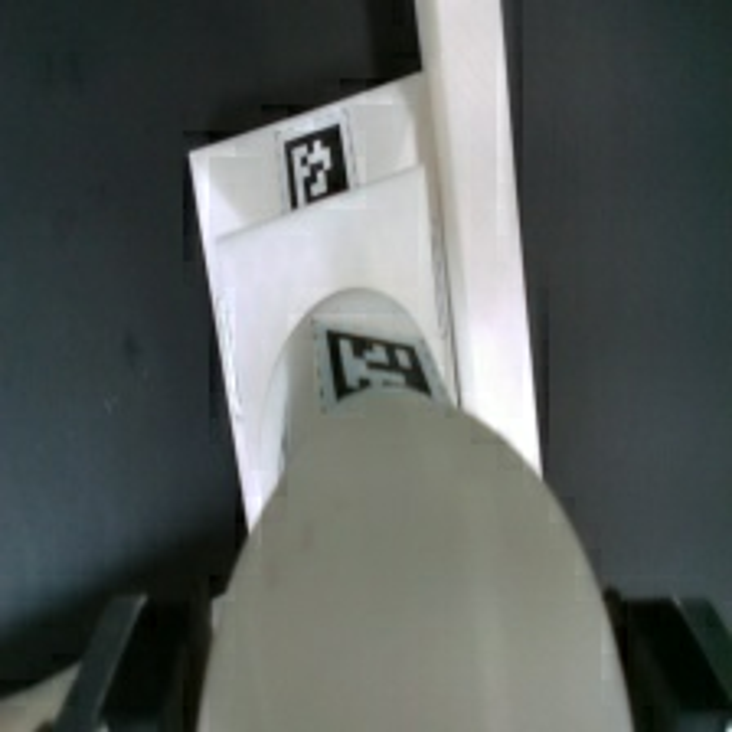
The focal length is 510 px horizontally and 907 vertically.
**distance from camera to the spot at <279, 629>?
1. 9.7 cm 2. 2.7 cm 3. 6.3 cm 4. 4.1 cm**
3

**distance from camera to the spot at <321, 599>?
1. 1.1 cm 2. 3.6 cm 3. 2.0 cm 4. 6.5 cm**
4

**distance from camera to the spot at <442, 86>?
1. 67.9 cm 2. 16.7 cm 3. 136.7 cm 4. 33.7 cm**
2

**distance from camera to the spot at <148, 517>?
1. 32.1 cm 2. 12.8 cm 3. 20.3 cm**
3

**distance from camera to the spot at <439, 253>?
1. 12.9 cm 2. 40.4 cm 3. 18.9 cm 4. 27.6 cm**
3

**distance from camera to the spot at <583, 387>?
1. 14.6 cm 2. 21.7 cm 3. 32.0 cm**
2

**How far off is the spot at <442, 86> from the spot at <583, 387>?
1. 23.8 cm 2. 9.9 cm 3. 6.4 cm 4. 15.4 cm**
2

